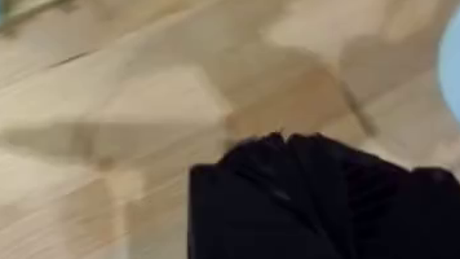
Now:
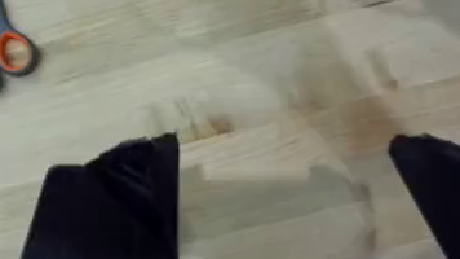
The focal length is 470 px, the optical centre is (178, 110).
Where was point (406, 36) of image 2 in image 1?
[110, 99]
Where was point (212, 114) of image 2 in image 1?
out of view
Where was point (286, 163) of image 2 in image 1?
out of view
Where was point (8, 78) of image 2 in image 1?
out of view
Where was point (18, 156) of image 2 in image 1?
out of view
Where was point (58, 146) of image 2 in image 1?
out of view
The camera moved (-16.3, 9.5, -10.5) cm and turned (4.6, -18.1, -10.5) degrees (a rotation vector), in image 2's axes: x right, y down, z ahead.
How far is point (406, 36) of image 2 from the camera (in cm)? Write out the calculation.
Same point in image 1: (110, 99)
Lens distortion: small
Corrected for the turn = (110, 99) rotated by (-4.6, 18.1, 10.5) degrees = (259, 138)
Shift in x = 259 - 406 = -147 px
Pixels from centre = 259 - 178 = 81 px
Depth = (focal length * move right - pixels from centre * move ahead) / shift = (470 * (-16.3) - 81 * (-10.5)) / (-147) = (-7661 - (-850.5)) / (-147) = -6810.5 / (-147) = 46.3 cm
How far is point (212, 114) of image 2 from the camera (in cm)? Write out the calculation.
Same point in image 1: out of view, so can't triangulate
Estimated depth ~ 46.1 cm
